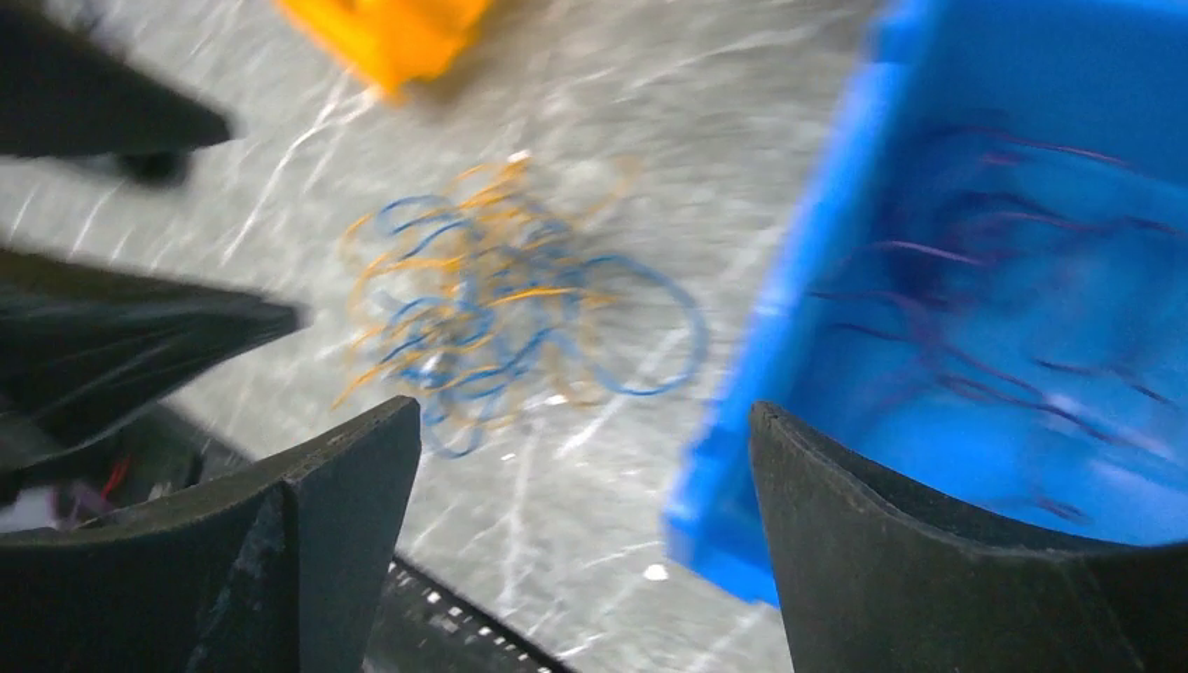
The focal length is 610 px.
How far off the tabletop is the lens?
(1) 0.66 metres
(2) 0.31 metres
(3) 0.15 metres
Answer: 2
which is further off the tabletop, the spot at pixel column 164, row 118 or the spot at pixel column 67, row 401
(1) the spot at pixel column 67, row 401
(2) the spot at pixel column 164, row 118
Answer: 1
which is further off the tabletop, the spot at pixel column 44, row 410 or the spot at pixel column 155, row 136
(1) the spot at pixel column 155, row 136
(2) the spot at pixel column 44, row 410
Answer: 2
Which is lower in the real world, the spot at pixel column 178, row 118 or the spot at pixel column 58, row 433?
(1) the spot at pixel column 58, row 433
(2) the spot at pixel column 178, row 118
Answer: 2
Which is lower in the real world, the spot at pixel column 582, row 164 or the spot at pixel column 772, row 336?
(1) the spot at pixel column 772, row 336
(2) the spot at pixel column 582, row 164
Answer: 2
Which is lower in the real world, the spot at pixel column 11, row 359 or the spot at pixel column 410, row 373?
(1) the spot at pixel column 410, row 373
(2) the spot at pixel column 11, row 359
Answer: 1
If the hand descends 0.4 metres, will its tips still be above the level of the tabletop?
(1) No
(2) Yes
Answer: 1
